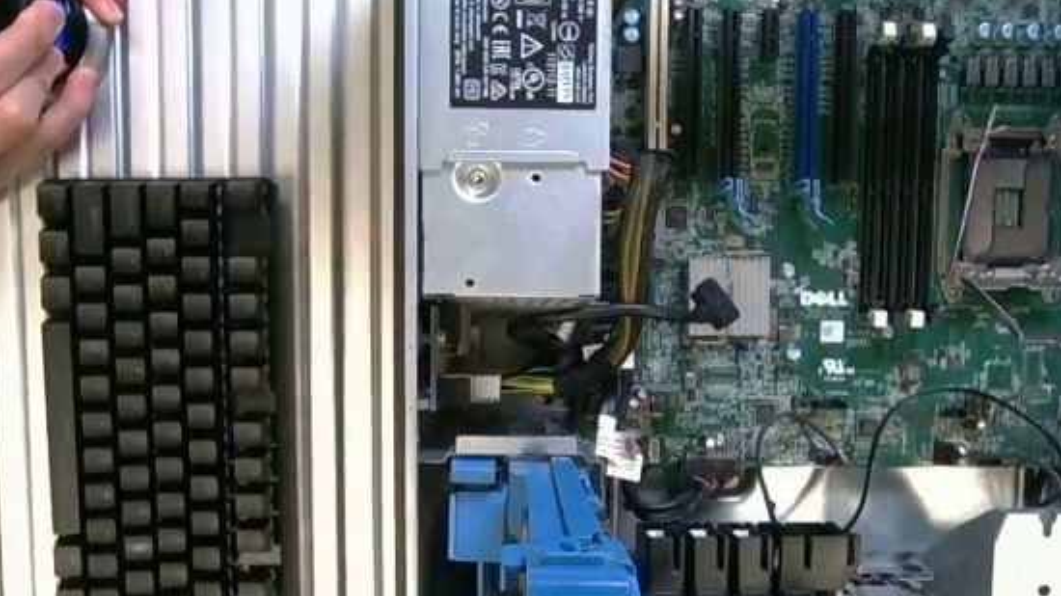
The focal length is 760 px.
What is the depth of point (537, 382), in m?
0.35
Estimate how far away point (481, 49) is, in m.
0.26
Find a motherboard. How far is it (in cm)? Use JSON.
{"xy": [892, 116], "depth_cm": 40.8}
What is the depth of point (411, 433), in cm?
26.5
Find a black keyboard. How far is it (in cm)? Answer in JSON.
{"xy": [155, 288], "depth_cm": 39.7}
